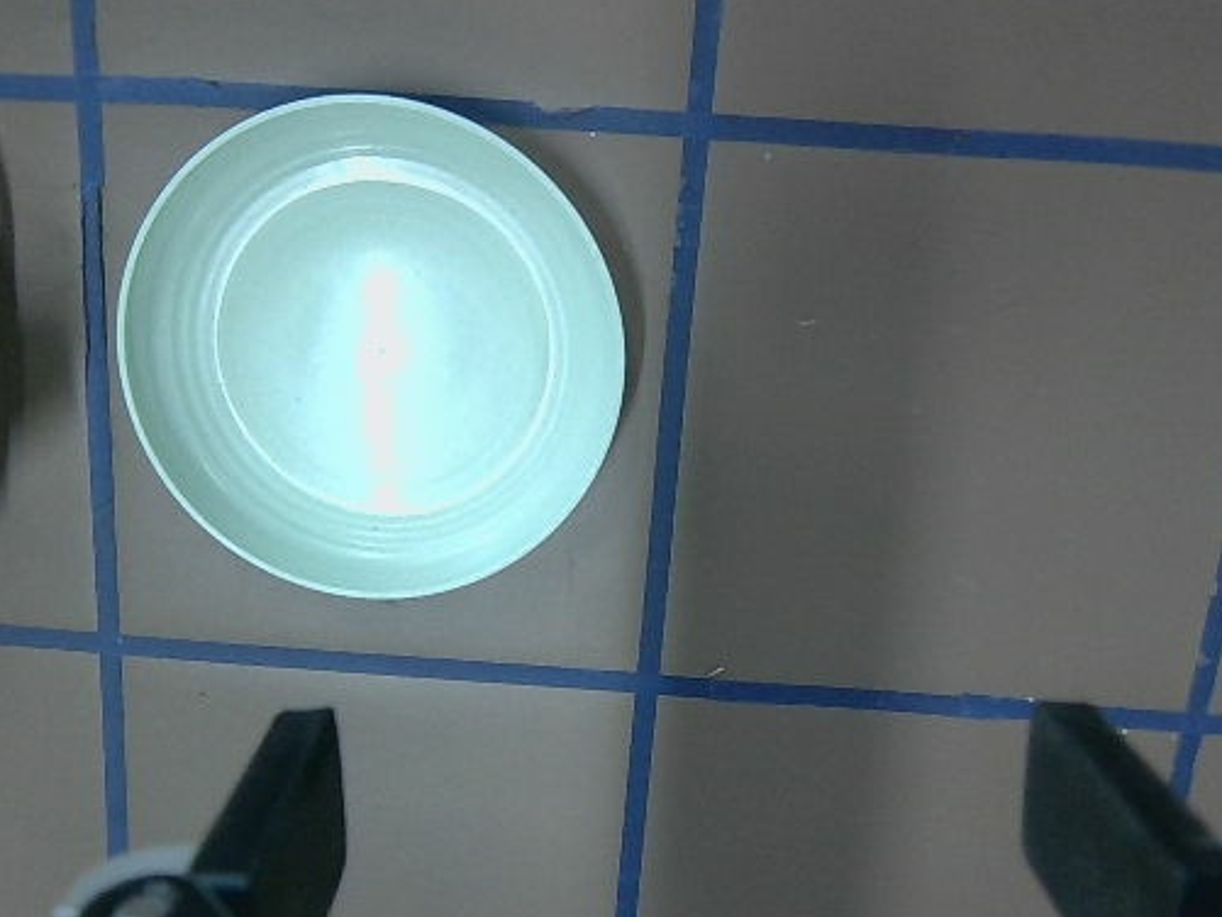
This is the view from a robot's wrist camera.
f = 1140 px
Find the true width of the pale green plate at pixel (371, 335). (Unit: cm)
19.6 centimetres
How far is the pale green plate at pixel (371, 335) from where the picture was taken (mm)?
458 millimetres
